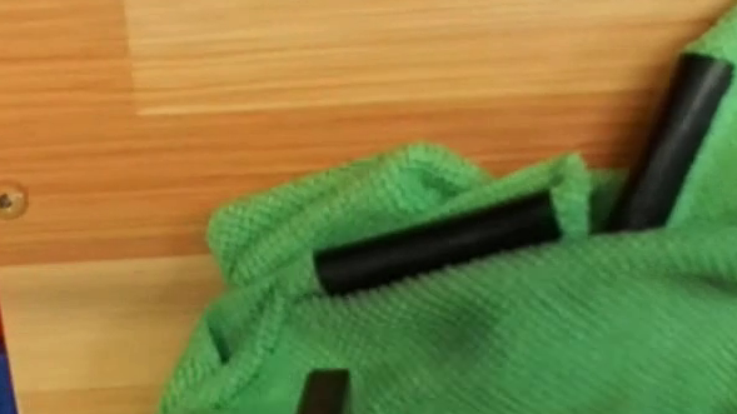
How much distance separates the camera from pixel (96,9), in meters? Format: JSON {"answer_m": 0.214}
What depth would a depth sensor at the camera report for pixel (637,100), in meters? Format: JSON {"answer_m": 0.209}
What's the range from the camera to pixel (686,322), in meters? Format: JSON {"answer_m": 0.190}
How much distance separates the camera from pixel (396,145), in meters? Format: JSON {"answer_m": 0.216}
Check: pixel (508,387) nearer than 0.39 meters to camera? Format: JSON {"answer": true}
Give the 3D distance separating pixel (487,156) and pixel (396,145). I need it in meters. Format: JSON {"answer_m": 0.021}
How far does the camera sit from pixel (143,44), in meters? Format: JSON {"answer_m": 0.214}
